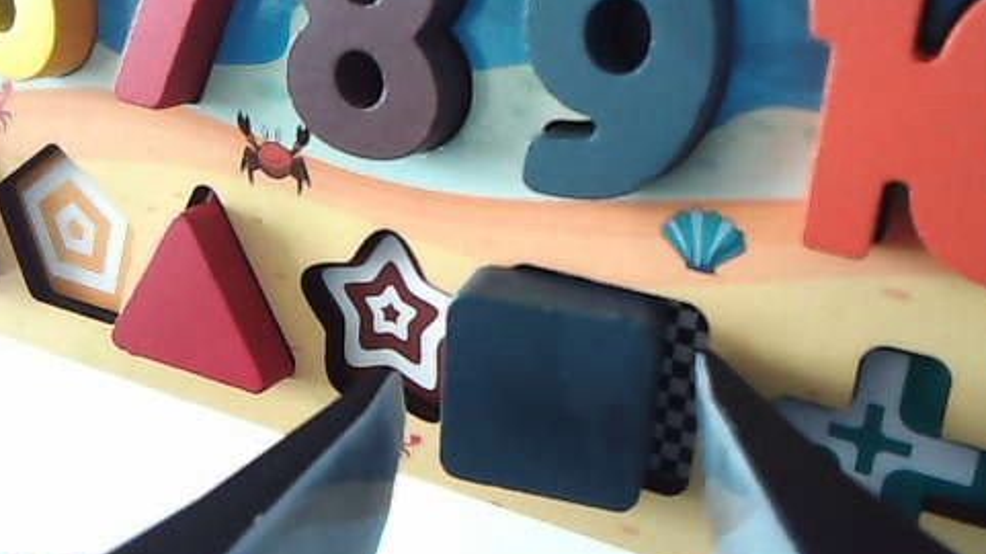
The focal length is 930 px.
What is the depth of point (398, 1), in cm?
13.6
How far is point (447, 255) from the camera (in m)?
0.156
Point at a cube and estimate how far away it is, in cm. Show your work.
Pixel: (556, 382)
Edge pixels: (530, 491), (568, 277)
Apparent span = sqrt((568 - 530)^2 + (491 - 277)^2) = 217 px
True span: about 3.4 cm
Distance from the camera = focal length * true span / apparent span = 930 * 3.4 / 217 = 14.6 cm
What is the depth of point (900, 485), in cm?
14.2
